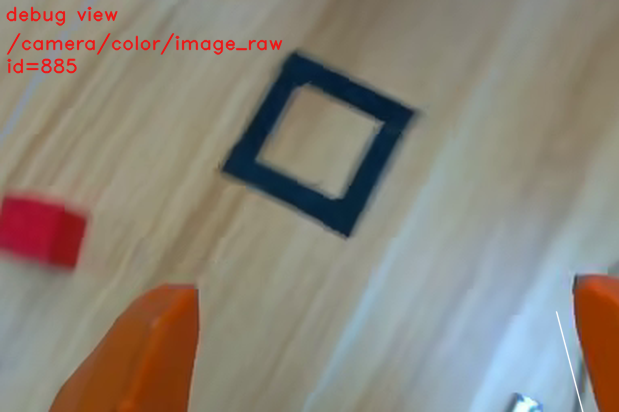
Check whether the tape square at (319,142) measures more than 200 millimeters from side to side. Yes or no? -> no
